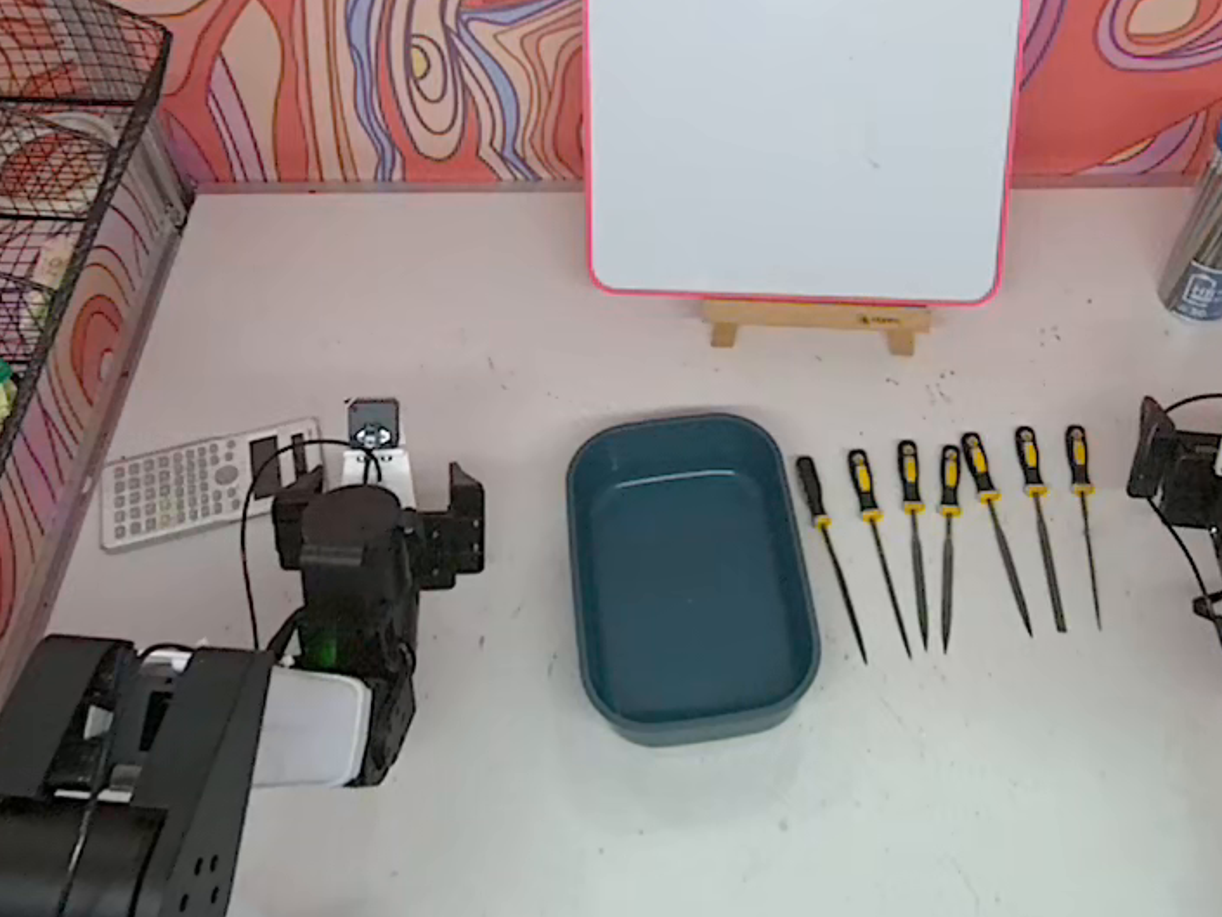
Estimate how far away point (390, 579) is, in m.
0.747
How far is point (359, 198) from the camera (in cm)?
125.2
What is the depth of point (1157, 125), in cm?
122.6
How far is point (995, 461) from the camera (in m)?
1.029
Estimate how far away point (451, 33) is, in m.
1.132
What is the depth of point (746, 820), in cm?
85.7
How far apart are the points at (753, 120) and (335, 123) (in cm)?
43.3
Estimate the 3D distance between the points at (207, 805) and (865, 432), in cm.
66.1
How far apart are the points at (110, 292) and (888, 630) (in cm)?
75.7
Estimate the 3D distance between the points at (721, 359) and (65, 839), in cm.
70.1
